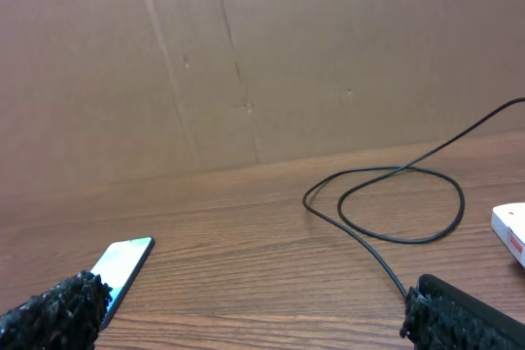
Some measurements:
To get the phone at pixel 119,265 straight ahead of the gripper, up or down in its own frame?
Down
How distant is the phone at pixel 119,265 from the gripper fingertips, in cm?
Around 39.3 centimetres
